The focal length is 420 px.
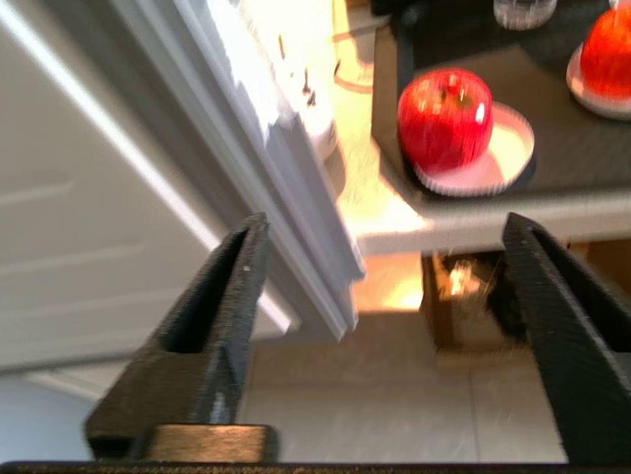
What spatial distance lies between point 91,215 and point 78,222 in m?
0.01

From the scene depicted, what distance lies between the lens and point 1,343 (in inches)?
15.75

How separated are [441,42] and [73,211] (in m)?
0.43

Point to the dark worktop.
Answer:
(588, 151)

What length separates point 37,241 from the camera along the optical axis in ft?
0.88

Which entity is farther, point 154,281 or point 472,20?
point 472,20

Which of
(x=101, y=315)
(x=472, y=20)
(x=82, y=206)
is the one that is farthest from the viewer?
(x=472, y=20)

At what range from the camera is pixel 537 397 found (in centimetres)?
98.7

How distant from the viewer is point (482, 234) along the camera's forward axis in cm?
35.7

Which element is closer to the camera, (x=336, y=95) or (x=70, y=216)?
(x=70, y=216)

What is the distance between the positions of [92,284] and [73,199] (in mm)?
95

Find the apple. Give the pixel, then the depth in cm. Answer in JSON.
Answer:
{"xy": [444, 118], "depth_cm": 32.1}

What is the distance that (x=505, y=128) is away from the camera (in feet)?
1.22

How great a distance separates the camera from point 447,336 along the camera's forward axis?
42.28 inches

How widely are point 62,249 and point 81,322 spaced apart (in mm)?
113

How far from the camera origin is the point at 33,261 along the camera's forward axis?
0.29 metres

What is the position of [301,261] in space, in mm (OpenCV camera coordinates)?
(-9, 17, 300)

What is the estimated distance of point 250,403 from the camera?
1.17 metres

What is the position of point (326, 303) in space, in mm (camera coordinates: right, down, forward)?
(9, 54, 344)
